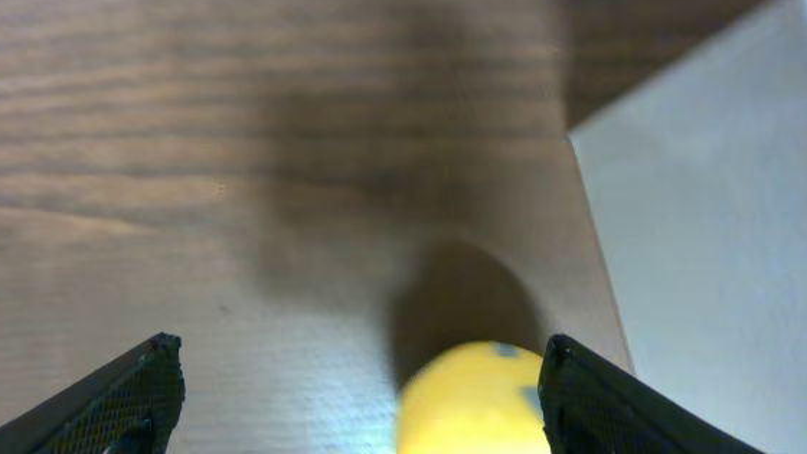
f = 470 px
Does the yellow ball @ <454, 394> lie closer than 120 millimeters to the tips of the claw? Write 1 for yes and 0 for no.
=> 1
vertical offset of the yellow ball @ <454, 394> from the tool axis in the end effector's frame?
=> 45 millimeters down
